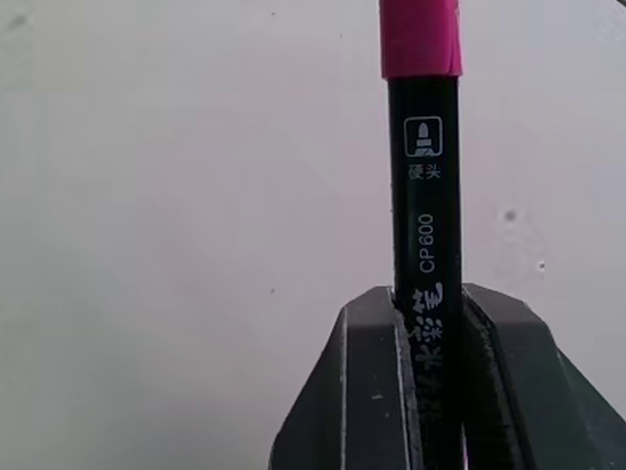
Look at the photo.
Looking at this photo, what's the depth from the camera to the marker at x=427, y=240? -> The depth of the marker at x=427, y=240 is 84 millimetres.
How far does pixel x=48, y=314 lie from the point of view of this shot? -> Along the camera's viewing axis, pixel x=48, y=314 is 133 millimetres out.
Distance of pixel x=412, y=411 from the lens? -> Seen from the camera, pixel x=412, y=411 lies at a depth of 64 millimetres.
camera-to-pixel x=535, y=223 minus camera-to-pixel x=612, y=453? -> How much farther pixel x=535, y=223 is than pixel x=612, y=453 from the camera: 86 millimetres.
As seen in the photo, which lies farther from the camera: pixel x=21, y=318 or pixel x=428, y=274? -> Comparing pixel x=428, y=274 and pixel x=21, y=318, the more distant object is pixel x=21, y=318.
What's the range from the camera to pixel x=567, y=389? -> The distance from the camera to pixel x=567, y=389 is 65 millimetres.
